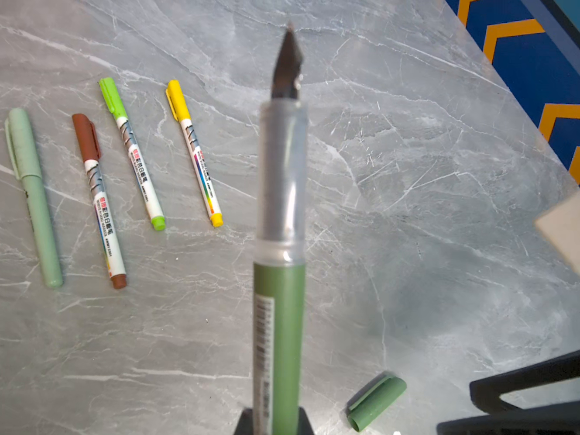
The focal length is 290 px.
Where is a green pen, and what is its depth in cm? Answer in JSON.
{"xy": [18, 124], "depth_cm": 22.2}
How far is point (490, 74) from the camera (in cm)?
46.4
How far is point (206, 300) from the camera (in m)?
0.231
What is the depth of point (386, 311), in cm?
27.4
